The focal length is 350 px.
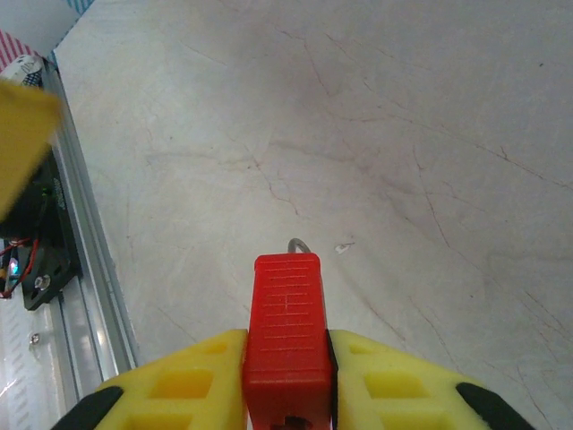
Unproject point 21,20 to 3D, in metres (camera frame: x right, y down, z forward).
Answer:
(-0.370, -0.278, 0.496)

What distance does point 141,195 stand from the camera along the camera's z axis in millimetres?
302

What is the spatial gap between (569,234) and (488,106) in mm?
75

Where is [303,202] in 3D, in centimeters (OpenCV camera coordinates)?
(1.3, -0.8, 22.1)

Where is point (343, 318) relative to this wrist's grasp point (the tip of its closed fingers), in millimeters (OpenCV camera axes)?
(31, 19, 94)

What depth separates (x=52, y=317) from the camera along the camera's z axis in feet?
1.017

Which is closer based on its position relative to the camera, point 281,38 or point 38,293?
point 281,38

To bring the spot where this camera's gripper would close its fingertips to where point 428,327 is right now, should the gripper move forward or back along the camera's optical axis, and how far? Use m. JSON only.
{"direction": "forward", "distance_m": 0.073}

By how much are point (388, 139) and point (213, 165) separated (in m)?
0.132

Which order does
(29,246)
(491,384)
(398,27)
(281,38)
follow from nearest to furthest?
(491,384) < (398,27) < (281,38) < (29,246)

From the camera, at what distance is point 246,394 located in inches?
3.01

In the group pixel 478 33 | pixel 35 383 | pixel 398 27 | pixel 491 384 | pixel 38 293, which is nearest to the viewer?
pixel 491 384

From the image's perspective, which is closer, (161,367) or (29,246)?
(161,367)

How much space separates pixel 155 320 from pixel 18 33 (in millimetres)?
512

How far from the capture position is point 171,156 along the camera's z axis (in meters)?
0.299

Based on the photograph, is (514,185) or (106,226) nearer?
(514,185)

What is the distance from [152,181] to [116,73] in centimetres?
17.3

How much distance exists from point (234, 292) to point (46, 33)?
1.774ft

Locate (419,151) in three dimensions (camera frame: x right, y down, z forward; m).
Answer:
(0.076, -0.035, 0.193)

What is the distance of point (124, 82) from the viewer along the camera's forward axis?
0.376m

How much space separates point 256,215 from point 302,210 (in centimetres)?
3.4

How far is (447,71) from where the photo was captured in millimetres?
199

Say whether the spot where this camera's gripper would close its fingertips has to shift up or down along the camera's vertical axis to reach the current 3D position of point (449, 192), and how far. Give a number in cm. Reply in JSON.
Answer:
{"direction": "up", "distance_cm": 4.7}

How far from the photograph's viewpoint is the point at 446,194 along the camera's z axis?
180 millimetres

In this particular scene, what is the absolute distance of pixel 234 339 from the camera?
83mm

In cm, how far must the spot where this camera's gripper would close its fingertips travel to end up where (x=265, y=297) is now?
1.5

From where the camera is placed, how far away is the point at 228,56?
300 millimetres
